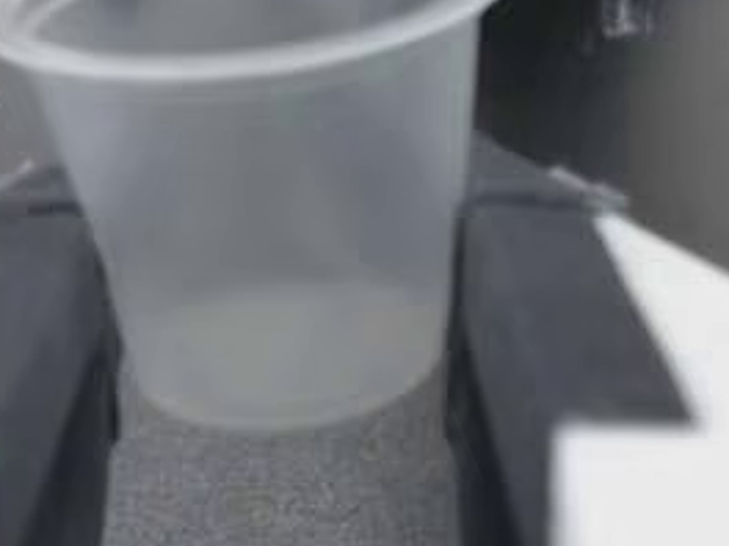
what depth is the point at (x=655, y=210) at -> 431 millimeters.
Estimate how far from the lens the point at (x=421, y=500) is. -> 356 millimeters.
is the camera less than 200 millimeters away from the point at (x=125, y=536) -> No.
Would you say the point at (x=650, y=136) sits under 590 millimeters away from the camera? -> Yes.
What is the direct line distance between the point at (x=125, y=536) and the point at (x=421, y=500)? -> 60 millimeters.
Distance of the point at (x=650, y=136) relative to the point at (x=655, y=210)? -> 33 millimeters.
